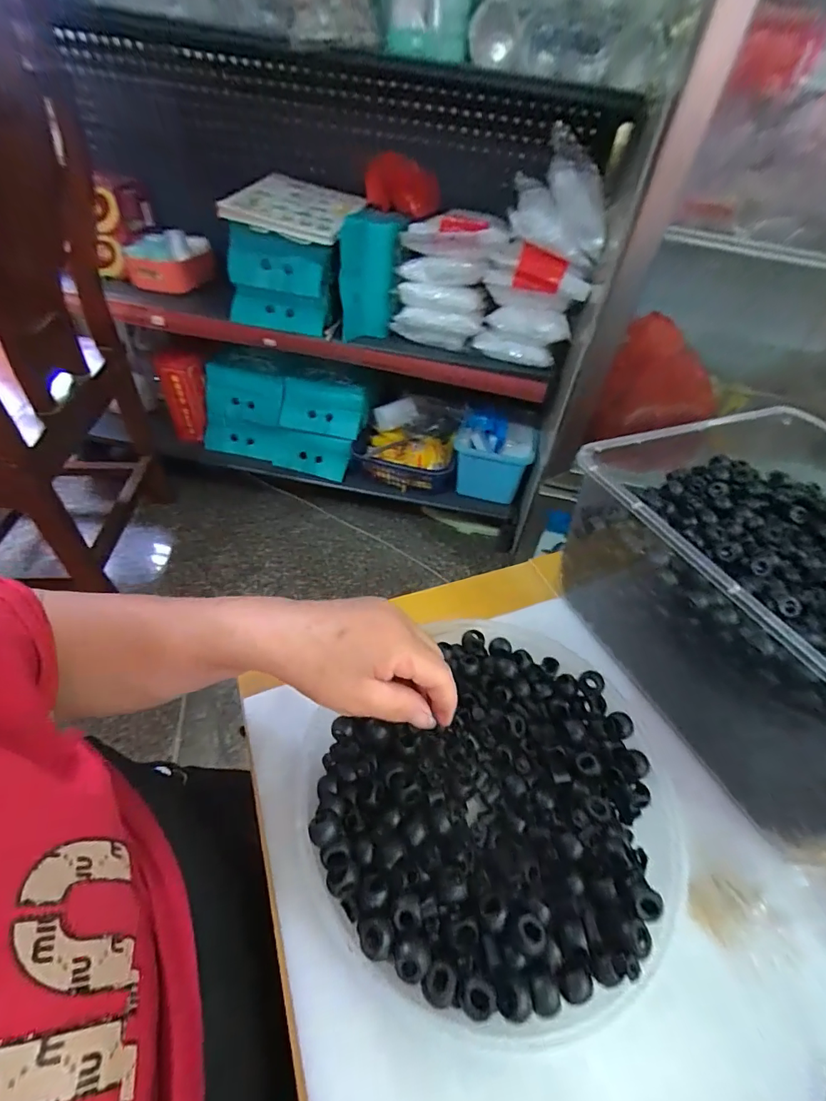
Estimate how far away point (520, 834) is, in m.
0.268
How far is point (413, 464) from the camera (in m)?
1.126
